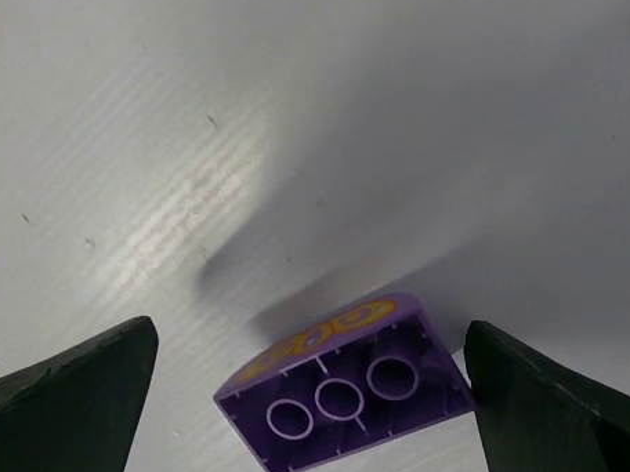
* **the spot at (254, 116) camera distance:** 14.3 cm
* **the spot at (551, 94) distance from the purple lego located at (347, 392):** 8.7 cm
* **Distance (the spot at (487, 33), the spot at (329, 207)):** 5.7 cm
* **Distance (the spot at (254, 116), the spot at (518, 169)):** 6.8 cm
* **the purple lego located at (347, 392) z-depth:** 13.4 cm
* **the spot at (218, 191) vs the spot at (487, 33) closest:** The spot at (487, 33)
